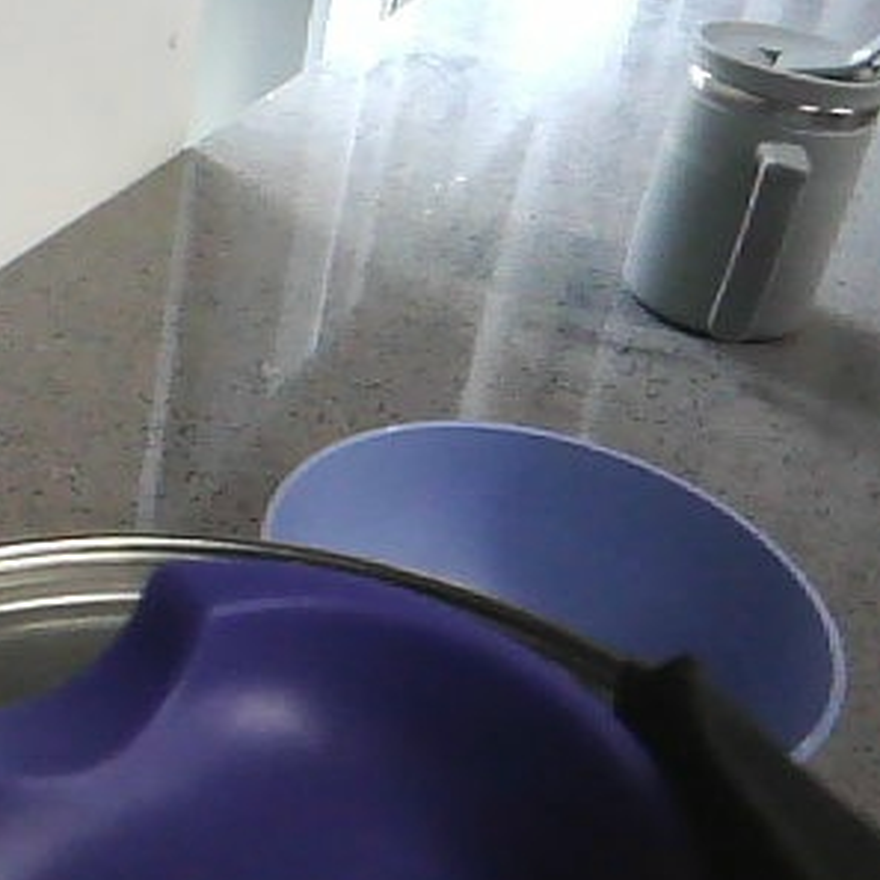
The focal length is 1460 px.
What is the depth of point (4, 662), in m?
0.205
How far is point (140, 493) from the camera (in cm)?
48.7
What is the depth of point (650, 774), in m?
0.094
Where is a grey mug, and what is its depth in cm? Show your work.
Position in the image: (765, 149)
Edge pixels: (706, 332), (802, 33)
Span in the image = sqrt((802 - 706)^2 + (332 - 33)^2) = 314 px
Actual span: about 13.8 cm
Distance from the camera = focal length * actual span / span in the image = 1460 * 13.8 / 314 = 64.2 cm
